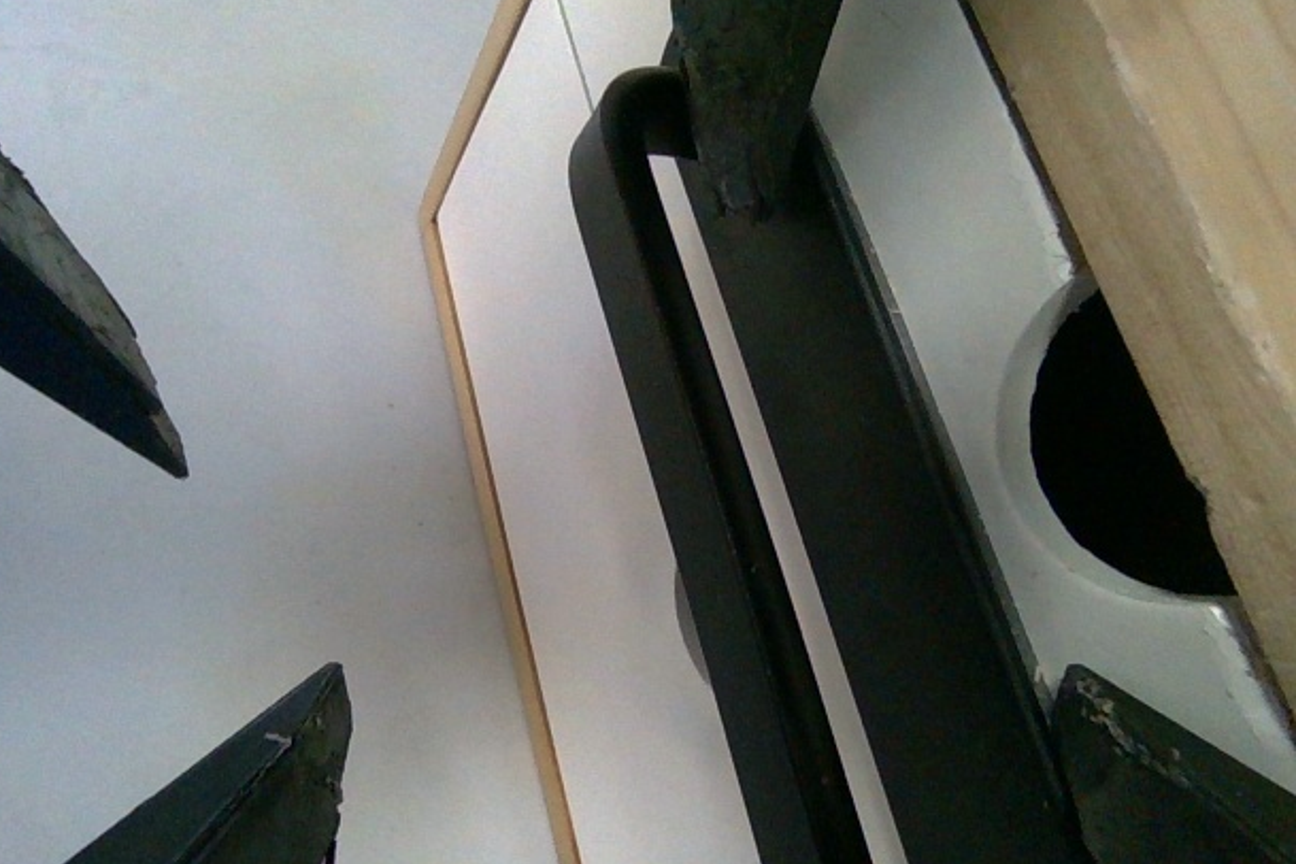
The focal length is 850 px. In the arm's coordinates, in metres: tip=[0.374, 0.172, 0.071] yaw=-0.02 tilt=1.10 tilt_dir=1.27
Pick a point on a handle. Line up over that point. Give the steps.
Handle: pixel (679, 516)
Where the gripper would land: (362, 837)
Error right in the picture ~ 0.001 m
Error up in the picture ~ 0.023 m
Picture right, in the arm's axes = (cos(yaw), sin(yaw)) = (cos(-0.02), sin(-0.02)) = (1.000, -0.020)
Picture up, in the arm's axes = (-sin(yaw), cos(yaw)) = (0.020, 1.000)
Move = error right * picture right + error up * picture up = 0.001 * (1.000, -0.020) + 0.023 * (0.020, 1.000) = (0.001, 0.023) m
Goal = tip + move = (0.374, 0.172) + (0.001, 0.023) = (0.375, 0.195) m
Length of the move = sqrt(0.001**2 + 0.023**2) = 0.023 m
Already lined up (within 0.02 m)? 0.023 >= 0.02, so no
